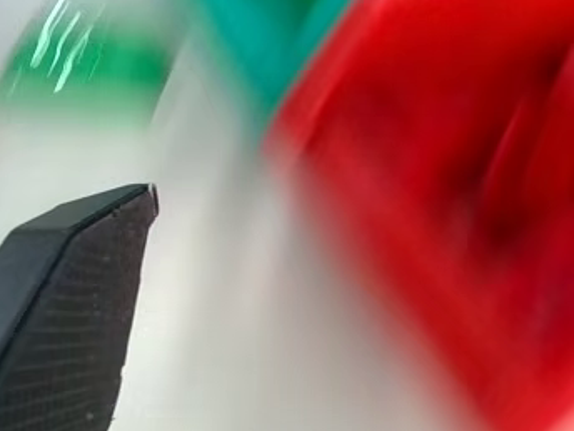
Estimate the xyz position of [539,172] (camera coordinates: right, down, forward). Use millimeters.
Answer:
(76, -13, 193)

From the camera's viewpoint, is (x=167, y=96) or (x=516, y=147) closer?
(x=516, y=147)

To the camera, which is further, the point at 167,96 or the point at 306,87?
the point at 167,96

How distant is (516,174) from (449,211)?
0.077 ft

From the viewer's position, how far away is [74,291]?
76 millimetres

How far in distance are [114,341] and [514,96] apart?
0.16m

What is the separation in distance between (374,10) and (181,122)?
0.11m

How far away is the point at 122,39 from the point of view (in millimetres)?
269

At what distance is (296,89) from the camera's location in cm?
19.6

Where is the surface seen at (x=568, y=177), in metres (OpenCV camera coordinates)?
(0.084, -0.011, 0.190)

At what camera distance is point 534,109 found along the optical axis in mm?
201

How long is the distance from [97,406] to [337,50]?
12.8 cm

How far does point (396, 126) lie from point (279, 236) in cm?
5.6

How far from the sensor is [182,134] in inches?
10.06

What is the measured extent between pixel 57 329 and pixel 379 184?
127mm

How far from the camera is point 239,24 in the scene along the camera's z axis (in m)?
0.23

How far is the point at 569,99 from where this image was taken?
7.83 inches

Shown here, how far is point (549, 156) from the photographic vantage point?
0.634ft

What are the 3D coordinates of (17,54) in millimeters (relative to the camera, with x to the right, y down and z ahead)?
(-107, -65, 268)

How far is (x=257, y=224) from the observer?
0.23m
